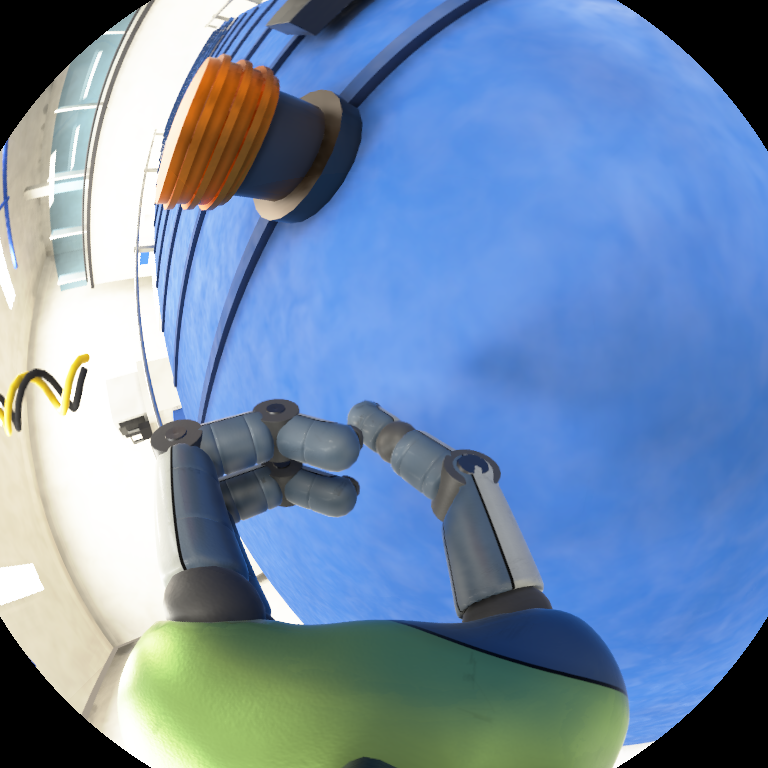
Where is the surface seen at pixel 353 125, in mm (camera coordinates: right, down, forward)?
(-25, -213, 150)

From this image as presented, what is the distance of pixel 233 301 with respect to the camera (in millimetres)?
326

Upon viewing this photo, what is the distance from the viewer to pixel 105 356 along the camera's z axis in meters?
2.89

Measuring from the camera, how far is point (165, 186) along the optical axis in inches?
4.14

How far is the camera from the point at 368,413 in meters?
0.11

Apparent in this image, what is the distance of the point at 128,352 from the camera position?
10.683 feet

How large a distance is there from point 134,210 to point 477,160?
508.4 centimetres

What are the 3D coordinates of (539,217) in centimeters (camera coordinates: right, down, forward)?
(8.6, -9.2, 11.2)

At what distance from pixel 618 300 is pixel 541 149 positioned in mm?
97

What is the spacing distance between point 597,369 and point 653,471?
3.00 inches

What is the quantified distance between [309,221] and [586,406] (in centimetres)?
26.6

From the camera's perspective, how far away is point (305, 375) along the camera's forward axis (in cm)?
27.0

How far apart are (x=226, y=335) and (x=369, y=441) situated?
38.8 cm

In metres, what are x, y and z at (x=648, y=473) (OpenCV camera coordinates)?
(0.157, 0.053, 0.099)

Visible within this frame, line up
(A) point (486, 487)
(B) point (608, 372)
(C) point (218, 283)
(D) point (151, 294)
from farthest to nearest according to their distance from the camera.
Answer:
(D) point (151, 294), (C) point (218, 283), (B) point (608, 372), (A) point (486, 487)

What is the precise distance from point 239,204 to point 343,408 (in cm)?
34.2

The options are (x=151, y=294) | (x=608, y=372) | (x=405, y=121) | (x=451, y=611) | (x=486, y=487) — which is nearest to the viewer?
(x=486, y=487)

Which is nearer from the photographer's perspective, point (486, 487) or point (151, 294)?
point (486, 487)

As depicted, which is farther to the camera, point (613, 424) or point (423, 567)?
point (423, 567)

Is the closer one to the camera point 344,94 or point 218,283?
point 344,94

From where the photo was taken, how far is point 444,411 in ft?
0.59

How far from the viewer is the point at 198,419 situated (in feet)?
2.15

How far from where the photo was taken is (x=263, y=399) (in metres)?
0.35
